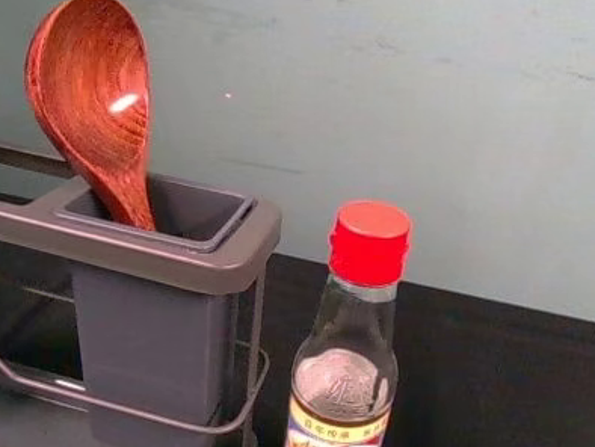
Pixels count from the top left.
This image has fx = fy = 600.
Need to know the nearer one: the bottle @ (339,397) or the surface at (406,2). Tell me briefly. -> Closer: the bottle @ (339,397)
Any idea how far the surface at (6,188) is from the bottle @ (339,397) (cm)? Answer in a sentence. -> My estimate is 85.8 cm.
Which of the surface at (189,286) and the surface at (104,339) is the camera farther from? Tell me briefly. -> Farther: the surface at (104,339)
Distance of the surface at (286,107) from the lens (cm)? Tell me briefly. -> Around 78.4 cm.
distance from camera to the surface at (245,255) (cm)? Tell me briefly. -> Somewhere near 20.4 cm.
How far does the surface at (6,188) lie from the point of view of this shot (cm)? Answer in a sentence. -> It's roughly 94.4 cm from the lens.
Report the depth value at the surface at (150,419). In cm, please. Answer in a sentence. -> It's 24.6 cm away.
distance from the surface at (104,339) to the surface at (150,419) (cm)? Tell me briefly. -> Roughly 3.9 cm in a straight line.
